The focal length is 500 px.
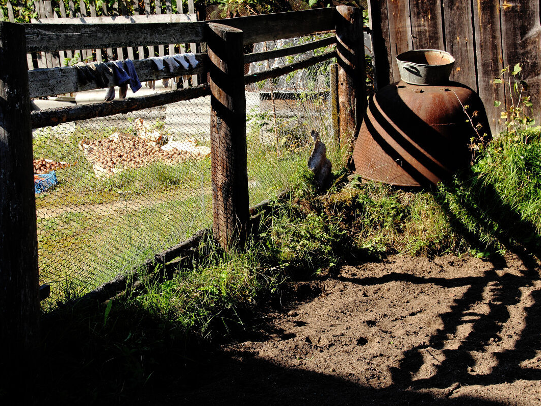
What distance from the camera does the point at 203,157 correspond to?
575 cm

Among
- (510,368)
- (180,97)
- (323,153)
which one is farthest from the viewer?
(323,153)

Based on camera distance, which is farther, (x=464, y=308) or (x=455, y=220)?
(x=455, y=220)

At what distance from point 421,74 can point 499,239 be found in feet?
5.87

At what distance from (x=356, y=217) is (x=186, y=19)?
15.0 ft

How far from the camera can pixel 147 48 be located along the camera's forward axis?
28.1 ft

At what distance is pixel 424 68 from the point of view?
4971mm

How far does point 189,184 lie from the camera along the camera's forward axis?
4.79m

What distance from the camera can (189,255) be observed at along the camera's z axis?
3.83 meters

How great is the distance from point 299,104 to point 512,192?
8.05 ft

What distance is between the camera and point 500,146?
502 centimetres

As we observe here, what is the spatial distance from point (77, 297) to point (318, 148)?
2.90 m

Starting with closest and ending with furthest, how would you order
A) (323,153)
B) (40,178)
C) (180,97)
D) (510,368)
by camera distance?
(510,368)
(180,97)
(40,178)
(323,153)

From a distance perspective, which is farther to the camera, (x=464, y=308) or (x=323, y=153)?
(x=323, y=153)

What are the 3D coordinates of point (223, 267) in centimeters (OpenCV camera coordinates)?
(-36, 49, 382)

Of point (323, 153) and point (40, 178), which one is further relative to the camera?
point (323, 153)

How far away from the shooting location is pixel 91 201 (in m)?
4.71

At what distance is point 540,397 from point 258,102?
527 centimetres

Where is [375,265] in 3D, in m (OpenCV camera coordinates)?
(0.94, 0.56, 4.47)

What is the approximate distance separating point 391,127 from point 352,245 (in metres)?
1.29

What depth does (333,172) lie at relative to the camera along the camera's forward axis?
17.9 feet

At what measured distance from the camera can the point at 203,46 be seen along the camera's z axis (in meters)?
3.97

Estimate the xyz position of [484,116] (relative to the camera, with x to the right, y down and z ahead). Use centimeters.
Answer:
(215, -87, 502)
